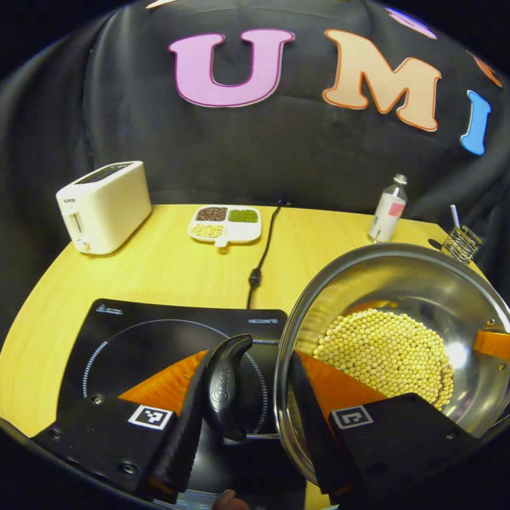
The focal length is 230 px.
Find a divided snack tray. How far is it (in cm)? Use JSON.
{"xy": [219, 231], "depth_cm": 46.5}
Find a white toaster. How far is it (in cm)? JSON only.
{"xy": [103, 200], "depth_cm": 33.6}
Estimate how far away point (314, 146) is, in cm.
48.3
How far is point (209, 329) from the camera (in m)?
0.228
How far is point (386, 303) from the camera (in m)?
0.197
